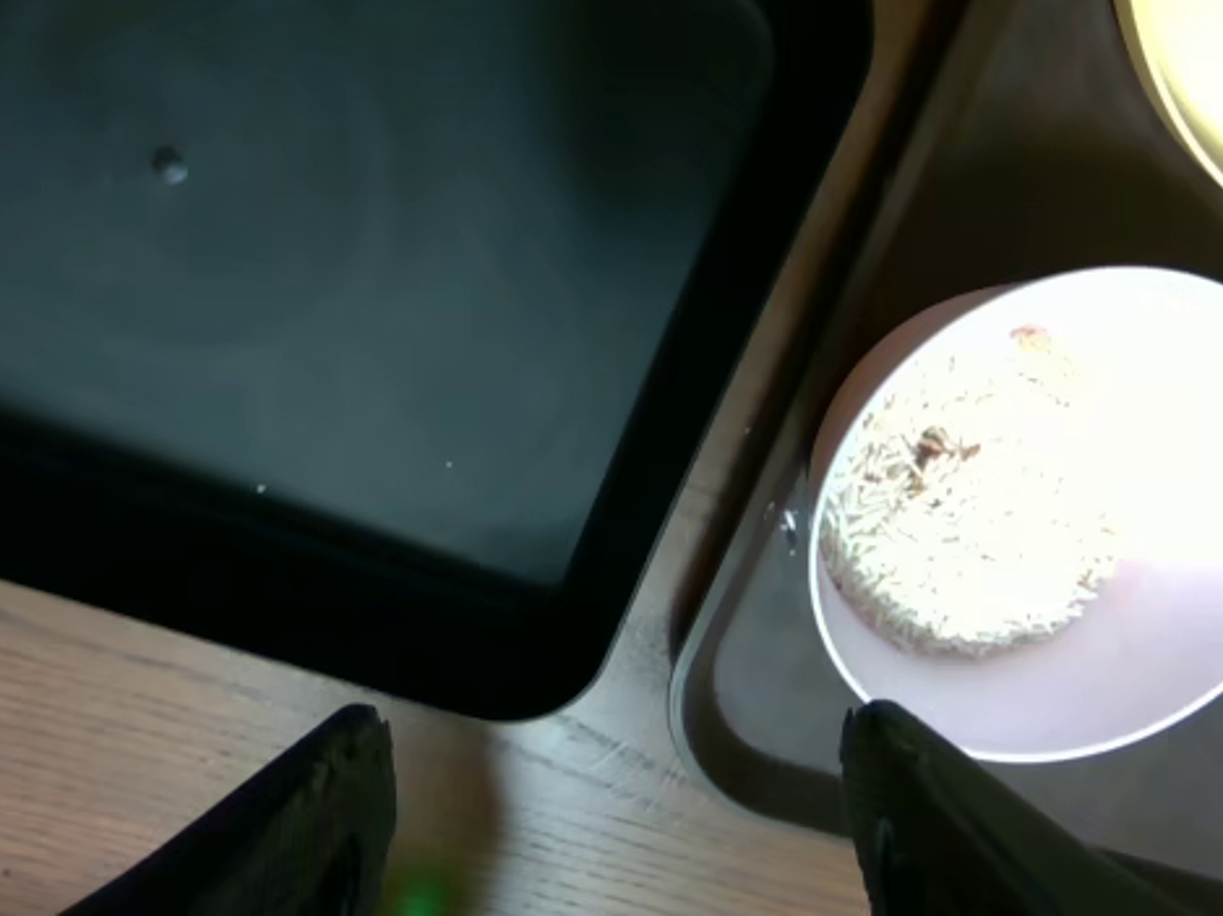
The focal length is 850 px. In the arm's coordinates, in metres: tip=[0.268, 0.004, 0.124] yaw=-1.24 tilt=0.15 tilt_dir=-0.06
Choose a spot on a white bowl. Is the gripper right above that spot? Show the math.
White bowl: at (1221, 418)
Where the gripper would land: (577, 418)
Offset right in the image: about 0.157 m
Offset up in the image: about 0.006 m
Image right, in the arm's axes = (cos(yaw), sin(yaw)) = (cos(-1.24), sin(-1.24)) = (0.325, -0.946)
Image up, in the arm's axes = (-sin(yaw), cos(yaw)) = (0.946, 0.325)
Move = offset right * image right + offset up * image up = 0.157 * (0.325, -0.946) + 0.006 * (0.946, 0.325) = (0.057, -0.147) m
New position = tip + move = (0.268, 0.004) + (0.057, -0.147) = (0.325, -0.143) m
Distance to move = sqrt(0.057^2 + (-0.147)^2) = 0.158 m
Lined up (within 0.02 m)? 0.158 >= 0.02, so no
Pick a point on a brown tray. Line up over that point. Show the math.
Brown tray: at (1049, 183)
Where the gripper would land: (577, 418)
Offset right in the image: about 0.116 m
Offset up in the image: about 0.061 m
Image right, in the arm's axes = (cos(yaw), sin(yaw)) = (cos(-1.24), sin(-1.24)) = (0.325, -0.946)
Image up, in the arm's axes = (-sin(yaw), cos(yaw)) = (0.946, 0.325)
Move = offset right * image right + offset up * image up = 0.116 * (0.325, -0.946) + 0.061 * (0.946, 0.325) = (0.095, -0.090) m
New position = tip + move = (0.268, 0.004) + (0.095, -0.090) = (0.363, -0.086) m
Distance to move = sqrt(0.095^2 + (-0.090)^2) = 0.131 m
Lined up to begin with (within 0.02 m)? 0.131 >= 0.02, so no
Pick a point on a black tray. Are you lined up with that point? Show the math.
Black tray: at (282, 403)
Where the gripper would land: (577, 418)
Offset right in the image: about -0.077 m
Offset up in the image: about 0.004 m
Image right, in the arm's axes = (cos(yaw), sin(yaw)) = (cos(-1.24), sin(-1.24)) = (0.325, -0.946)
Image up, in the arm's axes = (-sin(yaw), cos(yaw)) = (0.946, 0.325)
Move = offset right * image right + offset up * image up = -0.077 * (0.325, -0.946) + 0.004 * (0.946, 0.325) = (-0.021, 0.074) m
New position = tip + move = (0.268, 0.004) + (-0.021, 0.074) = (0.247, 0.078) m
Distance to move = sqrt((-0.021)^2 + 0.074^2) = 0.077 m
Lined up (within 0.02 m)? 0.077 >= 0.02, so no
